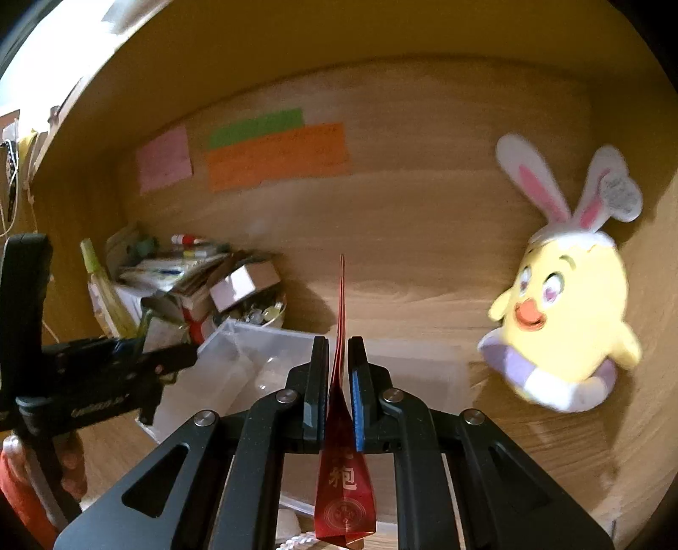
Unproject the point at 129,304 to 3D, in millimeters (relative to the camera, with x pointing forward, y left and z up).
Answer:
(273, 275, -32)

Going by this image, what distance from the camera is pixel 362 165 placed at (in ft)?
0.913

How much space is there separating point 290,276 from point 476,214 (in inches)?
10.33

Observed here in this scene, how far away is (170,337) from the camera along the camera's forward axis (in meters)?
0.163

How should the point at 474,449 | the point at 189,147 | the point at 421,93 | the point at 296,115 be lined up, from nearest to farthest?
the point at 474,449 < the point at 421,93 < the point at 296,115 < the point at 189,147

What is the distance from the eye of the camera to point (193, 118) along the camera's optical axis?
0.960 feet

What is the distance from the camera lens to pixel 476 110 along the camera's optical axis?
20.8 cm

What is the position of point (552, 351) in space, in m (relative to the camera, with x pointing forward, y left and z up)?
(0.157, -0.183, -0.059)

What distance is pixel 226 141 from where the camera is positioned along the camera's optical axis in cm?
30.1

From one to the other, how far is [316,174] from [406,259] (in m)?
0.152

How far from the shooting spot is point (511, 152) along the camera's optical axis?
20.2 centimetres

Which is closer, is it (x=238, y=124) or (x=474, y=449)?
(x=474, y=449)

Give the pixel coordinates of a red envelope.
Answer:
(344, 487)

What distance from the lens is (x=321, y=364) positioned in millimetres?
98

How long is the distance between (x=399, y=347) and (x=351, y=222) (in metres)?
0.162

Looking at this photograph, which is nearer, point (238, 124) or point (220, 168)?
point (238, 124)

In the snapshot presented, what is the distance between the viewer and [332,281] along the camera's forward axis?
361 mm
